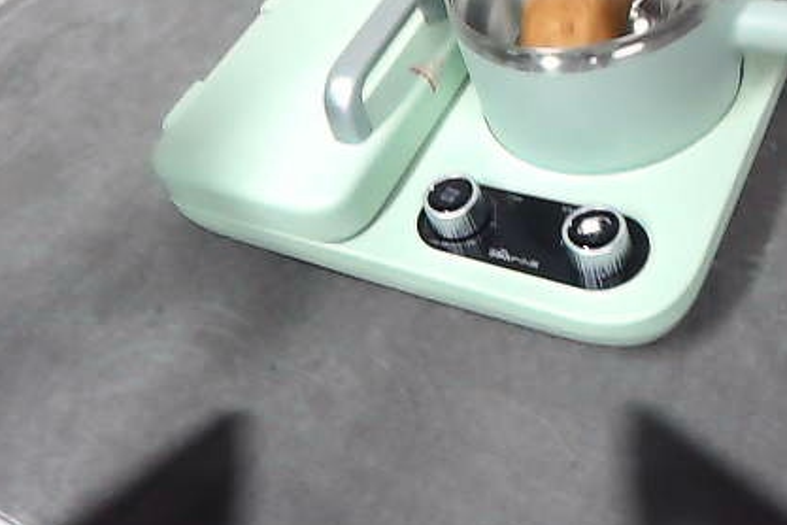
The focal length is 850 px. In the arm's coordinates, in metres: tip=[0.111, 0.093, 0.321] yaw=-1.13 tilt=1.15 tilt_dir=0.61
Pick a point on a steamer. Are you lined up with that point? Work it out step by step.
Steamer: at (623, 93)
Spot straight below the gripper: below the image
Gap right in the image ~ 0.038 m
Gap up in the image ~ 0.283 m
Image right, in the arm's axes = (cos(yaw), sin(yaw)) = (cos(-1.13), sin(-1.13)) = (0.427, -0.904)
Image up, in the arm's axes = (-sin(yaw), cos(yaw)) = (0.904, 0.427)
Move = gap right * image right + gap up * image up = 0.038 * (0.427, -0.904) + 0.283 * (0.904, 0.427) = (0.272, 0.086) m
Goal = tip + move = (0.111, 0.093) + (0.272, 0.086) = (0.383, 0.179) m
Distance to move = sqrt(0.272**2 + 0.086**2) = 0.285 m
Lined up (within 0.02 m)? 0.285 >= 0.02, so no
